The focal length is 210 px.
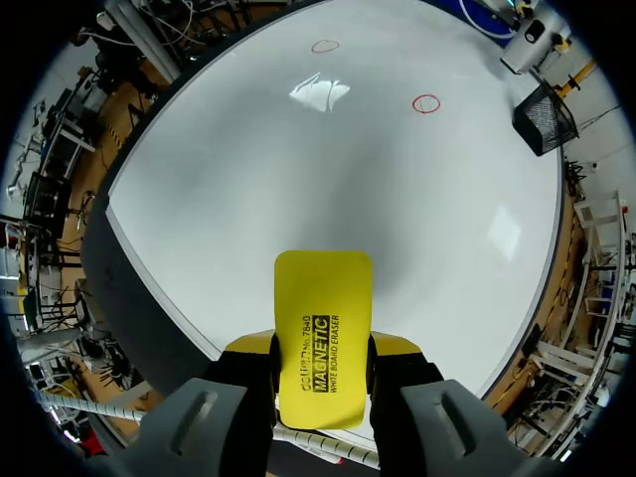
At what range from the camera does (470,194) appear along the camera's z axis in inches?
6.68

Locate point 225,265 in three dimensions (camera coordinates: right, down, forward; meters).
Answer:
(-0.088, 0.020, 0.172)

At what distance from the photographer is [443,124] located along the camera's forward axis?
0.582 ft

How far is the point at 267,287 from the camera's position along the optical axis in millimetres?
169

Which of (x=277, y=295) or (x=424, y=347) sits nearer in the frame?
(x=277, y=295)

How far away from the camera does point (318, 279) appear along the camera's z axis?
9.1 cm

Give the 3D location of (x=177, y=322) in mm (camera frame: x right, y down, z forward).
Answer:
(-153, 83, 169)

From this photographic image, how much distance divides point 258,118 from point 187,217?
125mm

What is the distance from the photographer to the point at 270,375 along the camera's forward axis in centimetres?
6.7

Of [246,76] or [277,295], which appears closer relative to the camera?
[277,295]

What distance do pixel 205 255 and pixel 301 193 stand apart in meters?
0.107

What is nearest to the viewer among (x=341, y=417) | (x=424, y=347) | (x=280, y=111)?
(x=341, y=417)

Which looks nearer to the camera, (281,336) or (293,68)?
(281,336)

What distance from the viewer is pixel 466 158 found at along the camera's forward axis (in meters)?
0.173

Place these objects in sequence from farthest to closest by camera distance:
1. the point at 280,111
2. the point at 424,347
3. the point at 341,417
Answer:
the point at 280,111, the point at 424,347, the point at 341,417

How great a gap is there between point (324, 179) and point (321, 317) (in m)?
0.124

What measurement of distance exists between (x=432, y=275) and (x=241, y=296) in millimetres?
168

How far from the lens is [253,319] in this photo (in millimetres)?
167

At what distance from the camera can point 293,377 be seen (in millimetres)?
81

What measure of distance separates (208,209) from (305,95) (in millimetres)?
156

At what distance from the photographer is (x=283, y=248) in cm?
17.1

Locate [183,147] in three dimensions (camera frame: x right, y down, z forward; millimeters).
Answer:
(-163, -112, 186)

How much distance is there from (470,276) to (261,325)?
198 mm
